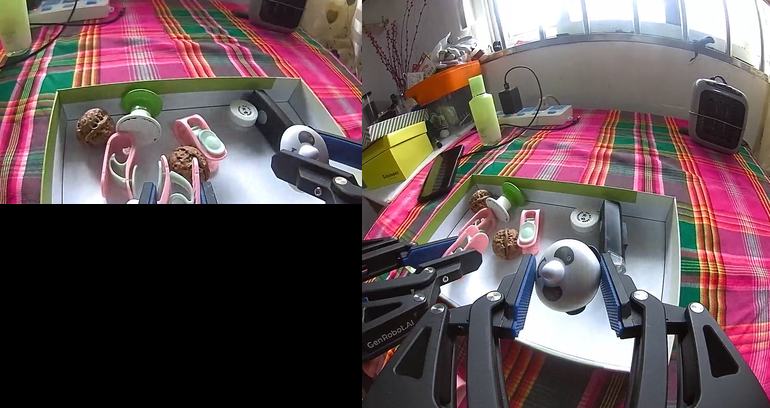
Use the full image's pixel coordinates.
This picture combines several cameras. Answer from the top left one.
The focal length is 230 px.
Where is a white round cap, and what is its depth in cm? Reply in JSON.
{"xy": [244, 112], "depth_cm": 19.5}
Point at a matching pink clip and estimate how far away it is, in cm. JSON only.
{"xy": [119, 168], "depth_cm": 15.1}
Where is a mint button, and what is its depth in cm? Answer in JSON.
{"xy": [201, 139], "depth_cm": 16.5}
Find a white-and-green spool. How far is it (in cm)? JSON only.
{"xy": [140, 116], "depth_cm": 15.7}
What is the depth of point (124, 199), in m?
0.15
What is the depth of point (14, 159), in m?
0.15
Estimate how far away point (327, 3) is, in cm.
51.4
